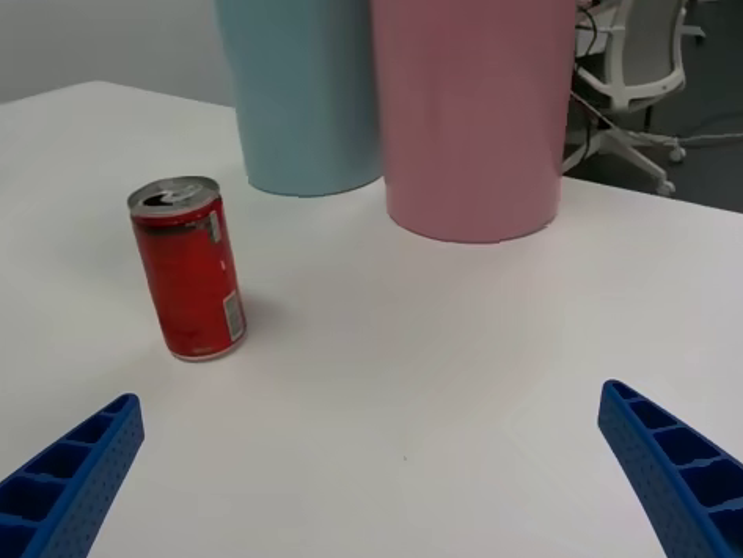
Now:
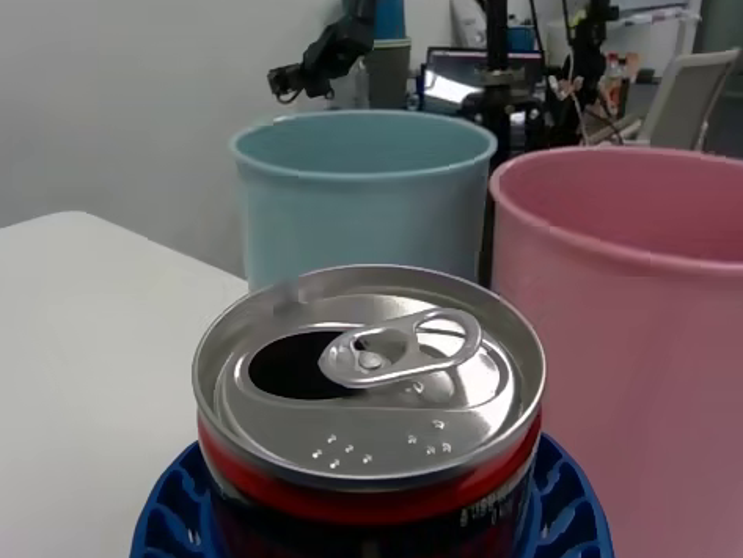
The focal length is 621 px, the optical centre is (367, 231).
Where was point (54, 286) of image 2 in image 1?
[84, 122]
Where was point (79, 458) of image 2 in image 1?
[115, 196]
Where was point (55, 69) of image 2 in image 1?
out of view
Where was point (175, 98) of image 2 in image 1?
[173, 6]
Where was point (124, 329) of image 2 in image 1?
[141, 139]
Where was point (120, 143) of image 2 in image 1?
[127, 50]
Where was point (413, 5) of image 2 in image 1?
out of view
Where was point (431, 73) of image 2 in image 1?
out of view
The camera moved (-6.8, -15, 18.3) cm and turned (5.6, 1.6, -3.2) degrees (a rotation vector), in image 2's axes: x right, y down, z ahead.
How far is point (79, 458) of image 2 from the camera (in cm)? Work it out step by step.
Match in image 1: (115, 196)
Lens distortion: small
Without the rotation = (115, 196) rotated by (-5.6, -1.6, 3.2) degrees = (96, 242)
Shift in y = 242 − 458 = -216 px
Pixels from centre = 242 − 231 = 11 px
Depth = (focal length × move down − pixels from centre × move ahead) ÷ shift = (621 × (-15) − 11 × 18.3) ÷ (-216) = (-9315 − 201.3) ÷ (-216) = -9516.3 ÷ (-216) = 44.1 cm
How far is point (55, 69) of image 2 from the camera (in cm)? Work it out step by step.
Match in image 1: out of view, so can't triangulate
Depth ≈ 135.0 cm
